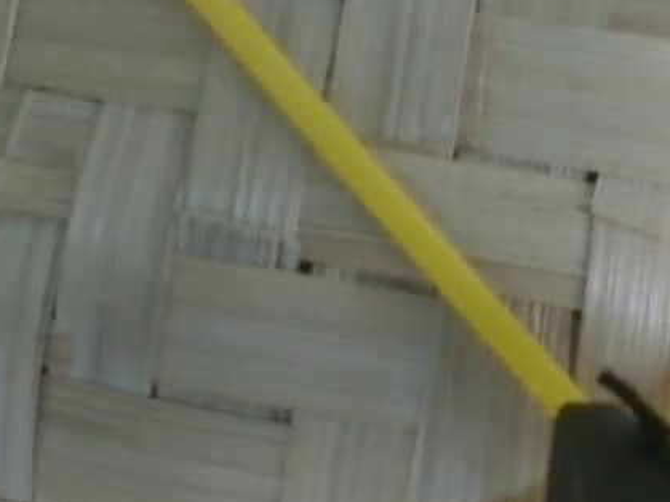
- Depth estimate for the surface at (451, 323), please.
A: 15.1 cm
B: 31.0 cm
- A: 15.1 cm
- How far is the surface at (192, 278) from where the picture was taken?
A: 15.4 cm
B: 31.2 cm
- A: 15.4 cm
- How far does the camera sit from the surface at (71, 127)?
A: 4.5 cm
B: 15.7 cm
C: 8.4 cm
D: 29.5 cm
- B: 15.7 cm
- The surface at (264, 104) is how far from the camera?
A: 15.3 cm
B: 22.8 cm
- A: 15.3 cm
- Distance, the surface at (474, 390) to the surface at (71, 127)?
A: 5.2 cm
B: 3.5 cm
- A: 5.2 cm
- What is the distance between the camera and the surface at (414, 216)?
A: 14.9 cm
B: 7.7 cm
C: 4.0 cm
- A: 14.9 cm
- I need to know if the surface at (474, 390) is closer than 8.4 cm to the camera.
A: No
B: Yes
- A: No
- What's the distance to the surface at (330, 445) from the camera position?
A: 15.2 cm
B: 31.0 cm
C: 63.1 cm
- A: 15.2 cm
